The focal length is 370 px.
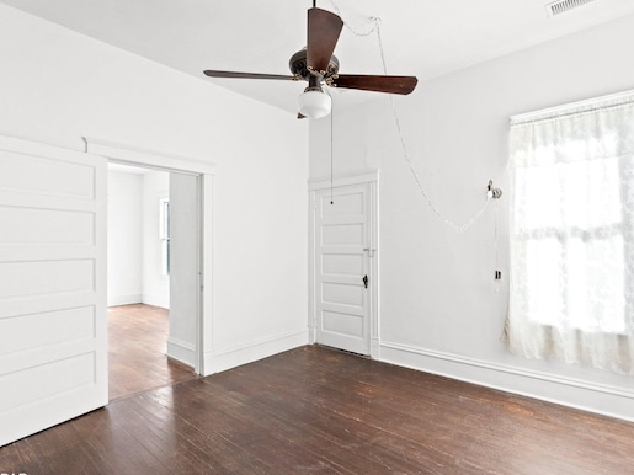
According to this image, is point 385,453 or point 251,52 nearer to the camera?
point 385,453

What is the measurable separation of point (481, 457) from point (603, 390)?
1332mm

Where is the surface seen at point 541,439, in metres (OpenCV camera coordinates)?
(1.56, 1.40, 2.48)

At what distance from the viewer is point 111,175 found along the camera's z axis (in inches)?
327

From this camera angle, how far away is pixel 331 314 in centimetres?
482

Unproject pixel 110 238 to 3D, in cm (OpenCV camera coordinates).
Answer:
(-450, 2, 830)

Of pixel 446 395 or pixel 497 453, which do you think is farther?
pixel 446 395

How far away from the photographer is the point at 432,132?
387 centimetres

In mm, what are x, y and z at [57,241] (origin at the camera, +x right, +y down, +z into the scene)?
(-1950, 34, 2882)

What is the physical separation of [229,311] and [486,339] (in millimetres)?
2688

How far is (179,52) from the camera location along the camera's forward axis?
340 centimetres

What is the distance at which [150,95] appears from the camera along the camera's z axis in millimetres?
3557

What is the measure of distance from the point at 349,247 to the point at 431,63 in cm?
223

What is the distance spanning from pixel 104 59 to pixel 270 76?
1938 millimetres

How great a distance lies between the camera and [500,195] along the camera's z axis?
133 inches

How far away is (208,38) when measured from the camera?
10.4 ft

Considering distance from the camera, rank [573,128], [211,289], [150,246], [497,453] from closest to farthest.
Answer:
[497,453], [573,128], [211,289], [150,246]

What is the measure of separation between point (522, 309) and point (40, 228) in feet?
12.9

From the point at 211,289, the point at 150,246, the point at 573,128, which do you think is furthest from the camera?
the point at 150,246

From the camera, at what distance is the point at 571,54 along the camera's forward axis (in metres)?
2.99

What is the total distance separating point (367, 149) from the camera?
445 cm

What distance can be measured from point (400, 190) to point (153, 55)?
2.77m

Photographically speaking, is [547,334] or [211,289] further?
[211,289]
